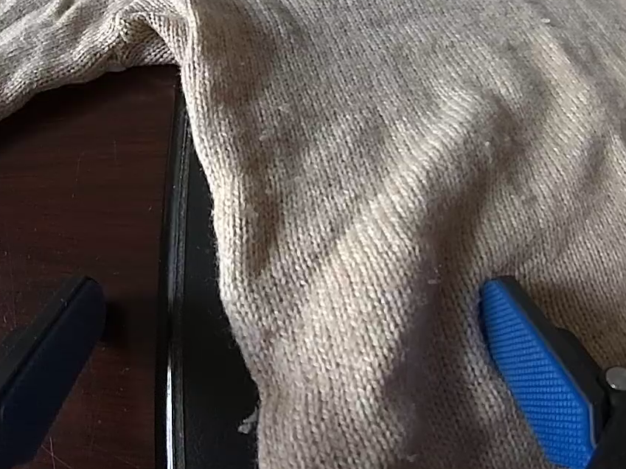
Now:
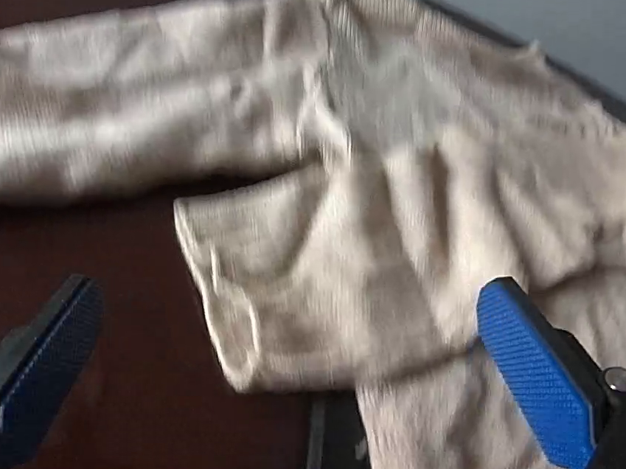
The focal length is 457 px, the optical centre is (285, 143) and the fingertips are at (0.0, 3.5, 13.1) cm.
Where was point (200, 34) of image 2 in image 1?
out of view
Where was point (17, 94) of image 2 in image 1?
out of view
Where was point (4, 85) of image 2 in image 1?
out of view
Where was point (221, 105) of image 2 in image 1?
[42, 26]
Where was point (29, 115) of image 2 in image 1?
out of view
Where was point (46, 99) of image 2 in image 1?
out of view
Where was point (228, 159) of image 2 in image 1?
[42, 79]
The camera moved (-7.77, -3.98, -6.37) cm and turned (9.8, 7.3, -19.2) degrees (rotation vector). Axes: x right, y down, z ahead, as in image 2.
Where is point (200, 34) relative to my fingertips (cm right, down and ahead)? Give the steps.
In image 1: out of view, so can't triangulate
Depth by eye ≈ 27.8 cm
Right of the camera ≈ -5.4 cm
Down from the camera ≈ -6.9 cm
From the fingertips = (right, down, depth) − fingertips = (-5.4, -6.9, 27.8) − (0.0, 3.5, 13.1) = (-5.4, -10.4, 14.7) cm
If I closed now, would that point be between the fingertips? no
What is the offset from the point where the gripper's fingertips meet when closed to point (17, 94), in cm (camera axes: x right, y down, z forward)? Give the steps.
In image 1: out of view, so can't triangulate
Depth by eye ≈ 19.7 cm
Right of the camera ≈ -13.3 cm
Down from the camera ≈ -2.4 cm
From the fingertips = (right, down, depth) − fingertips = (-13.3, -2.4, 19.7) − (0.0, 3.5, 13.1) = (-13.3, -5.9, 6.6) cm
If I closed now, would that point be between the fingertips? no
